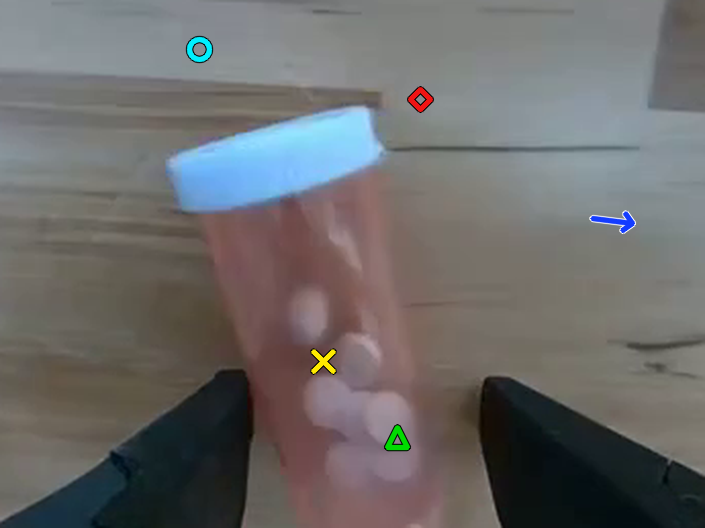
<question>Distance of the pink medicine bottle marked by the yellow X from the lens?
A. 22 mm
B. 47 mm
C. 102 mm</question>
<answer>C</answer>
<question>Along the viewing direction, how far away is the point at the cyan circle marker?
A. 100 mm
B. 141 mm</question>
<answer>A</answer>
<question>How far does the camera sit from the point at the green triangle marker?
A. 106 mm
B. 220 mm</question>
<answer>A</answer>
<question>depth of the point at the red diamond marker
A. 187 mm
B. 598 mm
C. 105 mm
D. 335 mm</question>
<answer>C</answer>
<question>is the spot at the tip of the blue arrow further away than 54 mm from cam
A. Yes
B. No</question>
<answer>A</answer>
